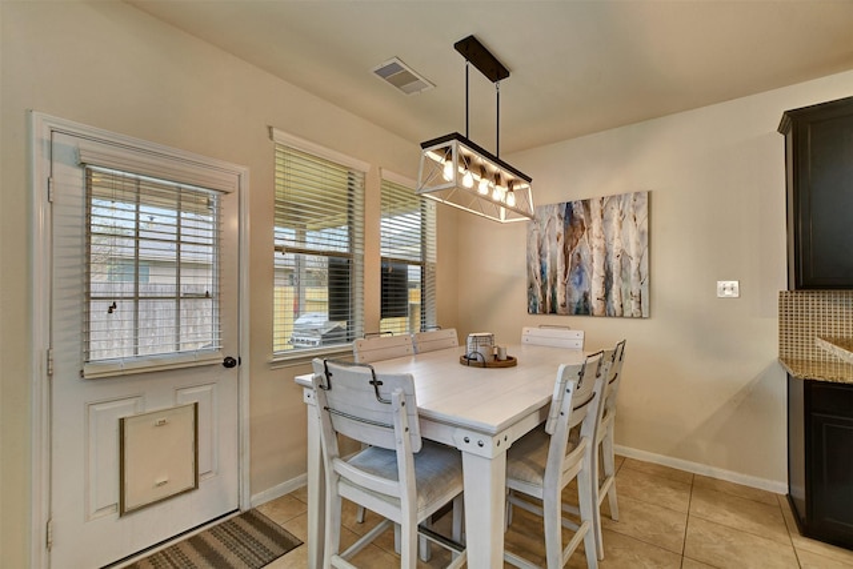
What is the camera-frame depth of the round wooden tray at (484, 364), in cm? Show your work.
Opposite edges: (459, 361), (517, 362)
Actual span parallel to the image plane ≈ 33.9 cm
Span in the image = √((517 - 459)² + (362 - 361)²) = 58 px
Focal length ≈ 380 px
Distance = focal length × actual span / span in the image = 380 × 33.9 / 58 = 222.1 cm
